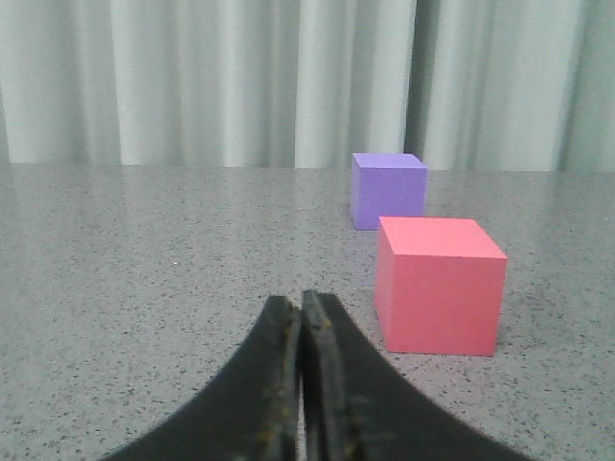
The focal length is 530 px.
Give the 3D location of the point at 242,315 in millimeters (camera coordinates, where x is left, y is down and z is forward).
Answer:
(41, 53, 336)

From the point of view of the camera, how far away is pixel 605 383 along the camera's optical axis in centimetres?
28.3

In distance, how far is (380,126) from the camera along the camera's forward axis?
0.705 m

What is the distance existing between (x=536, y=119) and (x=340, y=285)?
47.4cm

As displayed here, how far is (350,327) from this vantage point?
10.3cm

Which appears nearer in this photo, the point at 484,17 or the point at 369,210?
the point at 369,210

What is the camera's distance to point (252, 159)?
0.717 metres

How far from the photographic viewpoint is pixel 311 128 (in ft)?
2.265

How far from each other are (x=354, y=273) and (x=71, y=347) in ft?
0.654

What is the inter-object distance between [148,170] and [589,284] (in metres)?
0.508

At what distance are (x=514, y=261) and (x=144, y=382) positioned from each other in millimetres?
301

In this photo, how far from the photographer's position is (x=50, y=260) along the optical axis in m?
0.408

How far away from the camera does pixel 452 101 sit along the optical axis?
69.6 cm

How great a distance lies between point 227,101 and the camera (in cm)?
67.6

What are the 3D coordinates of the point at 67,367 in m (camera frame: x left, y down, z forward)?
(0.126, 0.072, 0.281)

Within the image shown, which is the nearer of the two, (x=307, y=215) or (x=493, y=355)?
(x=493, y=355)

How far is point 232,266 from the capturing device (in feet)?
1.329

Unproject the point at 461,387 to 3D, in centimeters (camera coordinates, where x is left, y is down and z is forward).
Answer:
(-7.8, 8.0, 27.6)

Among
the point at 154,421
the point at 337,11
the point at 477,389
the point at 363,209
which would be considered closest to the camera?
the point at 154,421

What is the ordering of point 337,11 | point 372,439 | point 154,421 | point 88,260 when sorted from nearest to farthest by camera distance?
point 372,439
point 154,421
point 88,260
point 337,11

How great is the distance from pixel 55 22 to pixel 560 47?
2.097 feet

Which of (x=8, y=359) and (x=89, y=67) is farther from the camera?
(x=89, y=67)

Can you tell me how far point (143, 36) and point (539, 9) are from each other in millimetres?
498
